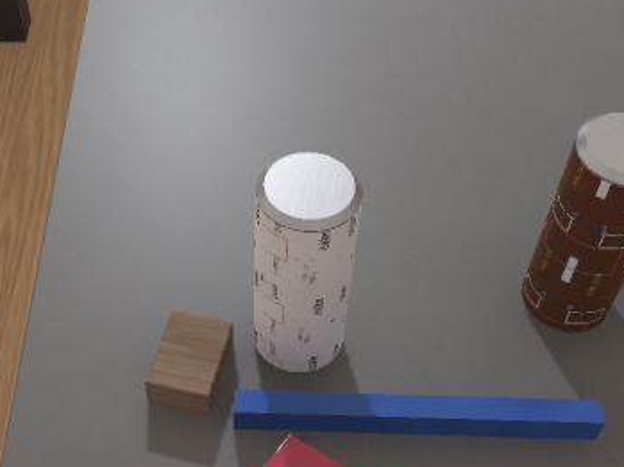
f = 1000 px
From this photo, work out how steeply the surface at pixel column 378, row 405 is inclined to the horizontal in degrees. 0 deg.
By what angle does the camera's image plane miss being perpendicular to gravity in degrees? 41 deg.
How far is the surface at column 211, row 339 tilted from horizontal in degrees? 0 deg.
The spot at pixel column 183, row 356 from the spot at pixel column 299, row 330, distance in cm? 7 centimeters.
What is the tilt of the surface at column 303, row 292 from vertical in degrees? 0 deg.
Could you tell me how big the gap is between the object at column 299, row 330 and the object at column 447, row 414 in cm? 2 centimeters.
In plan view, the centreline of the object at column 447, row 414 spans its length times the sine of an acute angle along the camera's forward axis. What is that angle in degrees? 1 deg.
